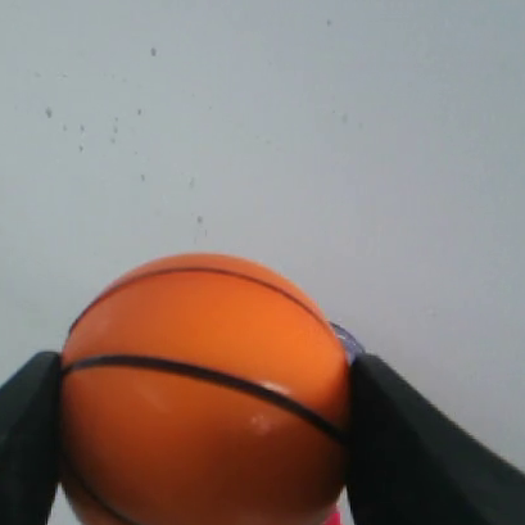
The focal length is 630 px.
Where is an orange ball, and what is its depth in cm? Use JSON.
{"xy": [204, 397], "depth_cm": 9.5}
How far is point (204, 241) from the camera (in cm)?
23.6
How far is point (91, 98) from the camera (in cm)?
26.1
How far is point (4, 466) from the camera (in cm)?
8.6
